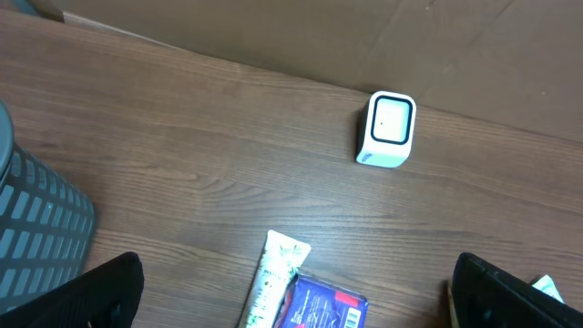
lateral move to align with the grey plastic basket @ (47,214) = Left by 0.277 m.
